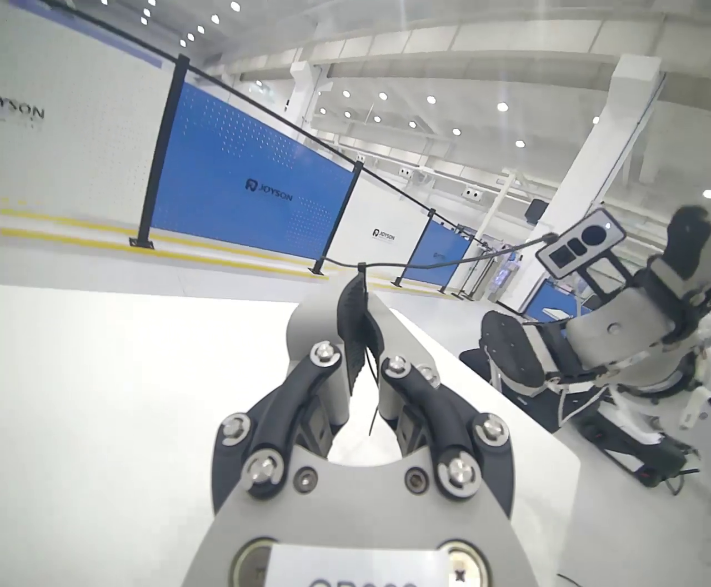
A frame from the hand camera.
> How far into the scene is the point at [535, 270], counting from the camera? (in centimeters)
384.9 centimeters
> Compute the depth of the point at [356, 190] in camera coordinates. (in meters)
2.554 meters
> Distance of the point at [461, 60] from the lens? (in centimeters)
398.0 centimeters
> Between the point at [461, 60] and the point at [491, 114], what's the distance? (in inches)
41.1 inches
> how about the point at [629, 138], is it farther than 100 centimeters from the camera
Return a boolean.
True
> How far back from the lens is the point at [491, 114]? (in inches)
178.6 inches
